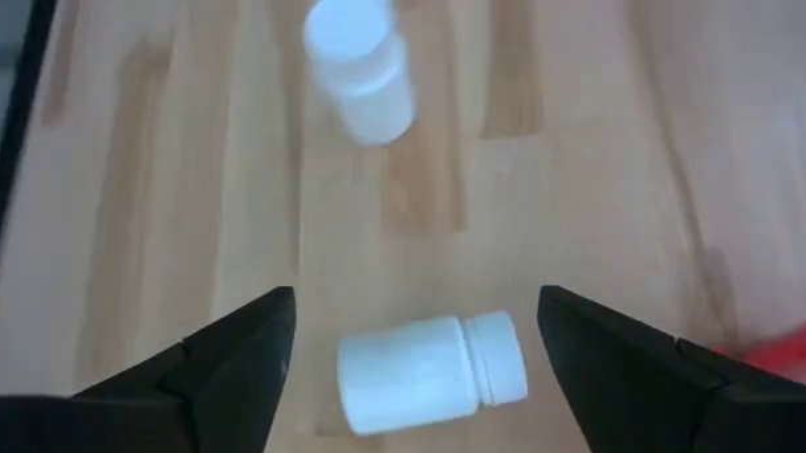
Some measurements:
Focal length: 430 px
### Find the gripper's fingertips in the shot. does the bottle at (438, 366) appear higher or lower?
lower

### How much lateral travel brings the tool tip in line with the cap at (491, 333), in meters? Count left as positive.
-0.029

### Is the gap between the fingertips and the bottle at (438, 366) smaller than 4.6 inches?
yes

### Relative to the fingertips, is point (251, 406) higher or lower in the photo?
lower

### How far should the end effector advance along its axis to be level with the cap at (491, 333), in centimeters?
4.6

